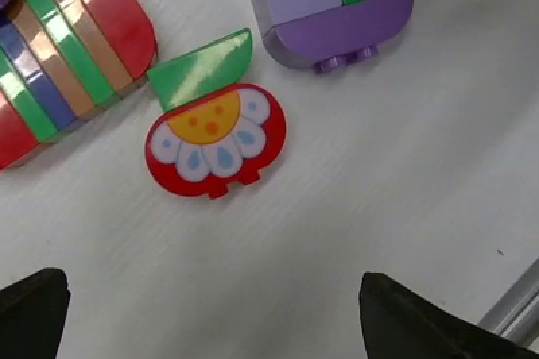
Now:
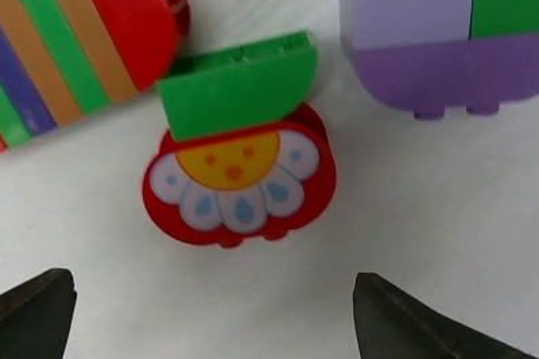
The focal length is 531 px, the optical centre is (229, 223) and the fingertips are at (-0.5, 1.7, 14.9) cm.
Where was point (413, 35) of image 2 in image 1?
[308, 9]
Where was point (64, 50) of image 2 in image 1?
[79, 61]
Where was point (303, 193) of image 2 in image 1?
[265, 135]
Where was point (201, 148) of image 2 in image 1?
[184, 113]
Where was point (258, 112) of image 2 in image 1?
[220, 78]
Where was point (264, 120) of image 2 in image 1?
[225, 84]
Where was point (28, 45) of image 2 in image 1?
[53, 61]
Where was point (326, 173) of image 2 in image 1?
[277, 115]
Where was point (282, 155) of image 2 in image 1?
[243, 108]
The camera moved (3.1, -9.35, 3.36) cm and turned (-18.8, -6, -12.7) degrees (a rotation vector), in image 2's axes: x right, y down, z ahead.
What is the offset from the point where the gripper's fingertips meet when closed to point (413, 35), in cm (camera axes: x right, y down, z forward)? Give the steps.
Same point in image 1: (308, 9)
Lens distortion: small
With the camera's turn undone = (308, 9) rotated by (18.8, 6, 12.7) degrees = (470, -206)
Parallax in y = -206 - 35 = -241 px
Pixels from centre = -206 - 223 = -429 px
Depth = (focal length * move down - pixels from centre * move ahead) / parallax = (531 * (-9.35) - (-429) * 3.36) / (-241) = (-4964.85 - (-1441.44)) / (-241) = -3523.41 / (-241) = 14.6 cm
Right of the camera = (x - centre x) * depth / focal length = (413 - 229) * 14.6 / 531 = 5.1 cm
Down from the camera = (y - centre y) * depth / focal length = (35 - 223) * 14.6 / 531 = -5.2 cm
From the fingertips = (right, down, depth) - fingertips = (5.1, -5.2, 14.6) - (-0.5, 1.7, 14.9) = (5.6, -6.9, -0.3) cm
Would closing now pinch that exact spot? no
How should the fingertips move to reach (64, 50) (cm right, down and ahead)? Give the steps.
Same point in image 1: (79, 61)
Lens distortion: small
With the camera's turn undone = (79, 61) rotated by (18.8, 6, 12.7) degrees = (182, -182)
Parallax in y = -182 - 50 = -232 px
Pixels from centre = -182 - 223 = -405 px
Depth = (focal length * move down - pixels from centre * move ahead) / parallax = (531 * (-9.35) - (-405) * 3.36) / (-232) = (-4964.85 - (-1360.8)) / (-232) = -3604.05 / (-232) = 15.5 cm
Right of the camera = (x - centre x) * depth / focal length = (64 - 229) * 15.5 / 531 = -4.8 cm
Down from the camera = (y - centre y) * depth / focal length = (50 - 223) * 15.5 / 531 = -5.0 cm
From the fingertips = (right, down, depth) - fingertips = (-4.8, -5.0, 15.5) - (-0.5, 1.7, 14.9) = (-4.3, -6.7, 0.6) cm
Would closing now pinch that exact spot? no
